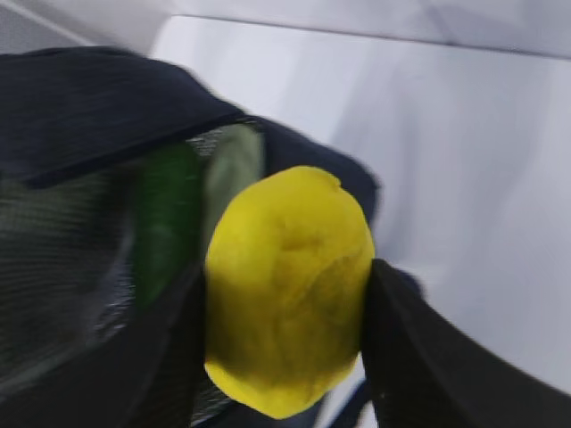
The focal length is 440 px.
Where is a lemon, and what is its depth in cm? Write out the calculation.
Position in the image: (287, 285)
Edge pixels: (206, 279), (363, 303)
Span in pixels = sqrt((363 - 206)^2 + (303 - 279)^2) = 159 px
Real span ≈ 4.1 cm
Distance = focal length * real span / span in pixels = 440 * 4.1 / 159 = 11.3 cm
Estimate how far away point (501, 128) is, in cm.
32.2
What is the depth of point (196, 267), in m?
0.11
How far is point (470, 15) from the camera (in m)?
0.31
